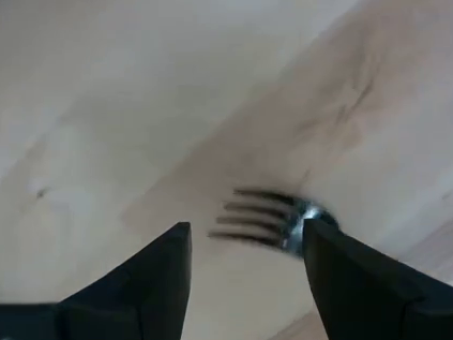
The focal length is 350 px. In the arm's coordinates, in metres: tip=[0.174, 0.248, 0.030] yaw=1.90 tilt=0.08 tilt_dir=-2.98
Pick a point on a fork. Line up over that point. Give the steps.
Fork: at (270, 212)
Spot straight below the gripper: (236, 195)
Gap right in the image ≈ 0.015 m
Gap up in the image ≈ -0.008 m
Image right, in the arm's axes = (cos(yaw), sin(yaw)) = (cos(1.90), sin(1.90)) = (-0.323, 0.946)
Image up, in the arm's axes = (-sin(yaw), cos(yaw)) = (-0.946, -0.323)
Move = gap right × image right + gap up × image up = 0.015 × (-0.323, 0.946) + (-0.008) × (-0.946, -0.323) = (0.003, 0.017) m
Goal = tip + move = (0.174, 0.248) + (0.003, 0.017) = (0.177, 0.265) m
Length of the move = √(0.003² + 0.017²) = 0.017 m
Already lined up (within 0.02 m)? 0.017 < 0.02, so yes
